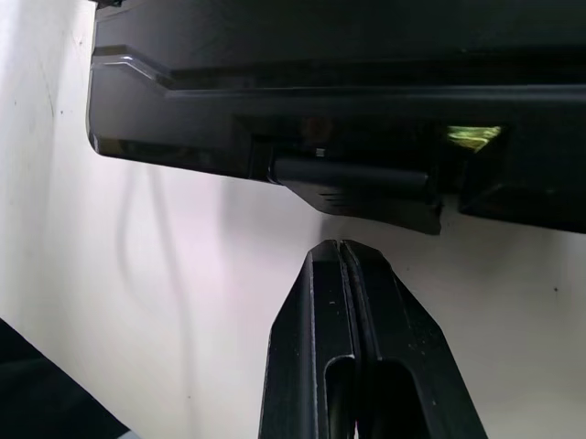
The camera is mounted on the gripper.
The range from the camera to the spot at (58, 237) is 0.202m.
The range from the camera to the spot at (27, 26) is 0.214m.
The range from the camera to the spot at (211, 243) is 0.137m.
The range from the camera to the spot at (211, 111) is 0.071m.
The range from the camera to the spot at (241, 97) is 0.069m.
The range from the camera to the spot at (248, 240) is 0.127m.
